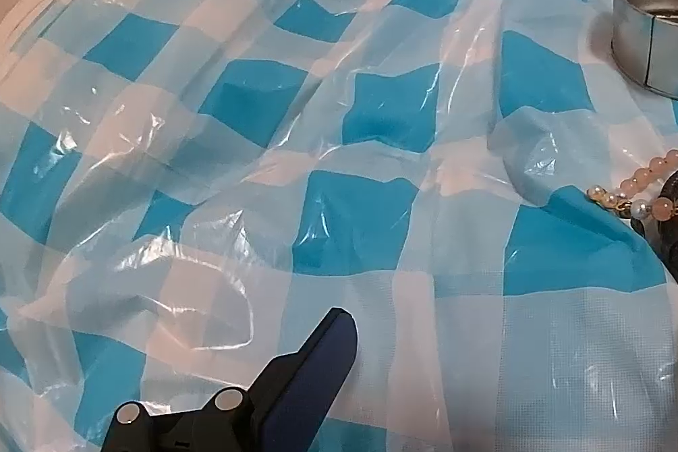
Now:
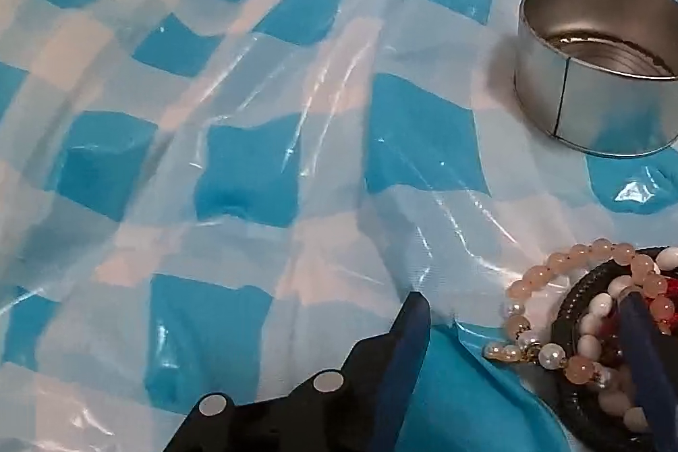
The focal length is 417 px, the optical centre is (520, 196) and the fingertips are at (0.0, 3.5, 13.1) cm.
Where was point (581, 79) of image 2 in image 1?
[666, 38]
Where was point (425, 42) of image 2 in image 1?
[540, 12]
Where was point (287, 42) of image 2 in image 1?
[420, 13]
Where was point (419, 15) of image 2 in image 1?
out of view
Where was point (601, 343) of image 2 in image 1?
out of view
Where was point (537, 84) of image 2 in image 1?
[630, 44]
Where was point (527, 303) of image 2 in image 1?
[635, 196]
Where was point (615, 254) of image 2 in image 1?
out of view
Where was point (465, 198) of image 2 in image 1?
[580, 115]
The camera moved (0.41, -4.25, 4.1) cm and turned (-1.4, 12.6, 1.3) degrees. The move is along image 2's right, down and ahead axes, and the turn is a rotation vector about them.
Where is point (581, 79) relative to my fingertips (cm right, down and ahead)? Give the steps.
Match in image 1: (666, 38)
Lens distortion: too large to triangulate
Estimated depth ≈ 16.6 cm
Right of the camera ≈ 2.5 cm
Down from the camera ≈ -4.8 cm
From the fingertips = (right, down, depth) - fingertips = (2.5, -4.8, 16.6) - (0.0, 3.5, 13.1) = (2.5, -8.3, 3.5) cm
If I closed now, would that point be between the fingertips? no
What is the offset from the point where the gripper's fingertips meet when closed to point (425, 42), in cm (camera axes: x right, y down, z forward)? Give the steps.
Match in image 1: (540, 12)
Lens distortion: too large to triangulate
Estimated depth ≈ 18.7 cm
Right of the camera ≈ -4.6 cm
Down from the camera ≈ -7.4 cm
From the fingertips = (right, down, depth) - fingertips = (-4.6, -7.4, 18.7) - (0.0, 3.5, 13.1) = (-4.6, -10.9, 5.6) cm
If I closed now, would that point be between the fingertips? no
